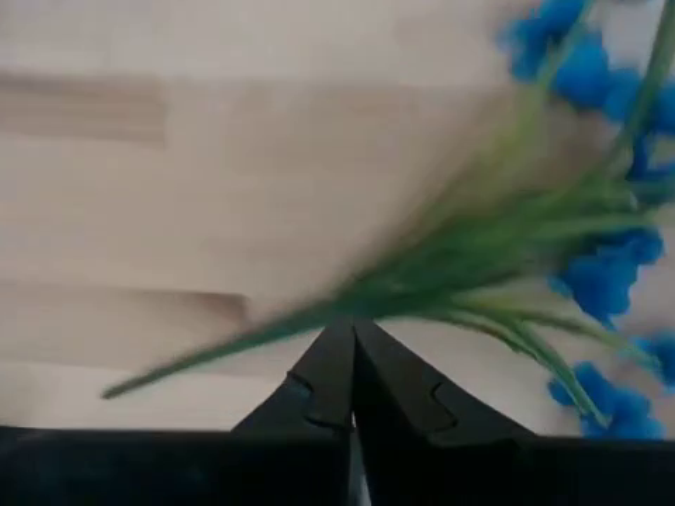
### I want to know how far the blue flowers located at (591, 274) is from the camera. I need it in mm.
approx. 198 millimeters

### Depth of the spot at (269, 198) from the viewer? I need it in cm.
approx. 19.7 centimeters

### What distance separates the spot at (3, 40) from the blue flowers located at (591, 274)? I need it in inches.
approx. 10.1 inches

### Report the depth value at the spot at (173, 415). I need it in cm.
approx. 24.1 centimeters

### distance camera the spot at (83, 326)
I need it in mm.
approx. 220 millimeters

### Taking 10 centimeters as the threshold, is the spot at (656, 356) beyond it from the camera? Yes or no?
yes

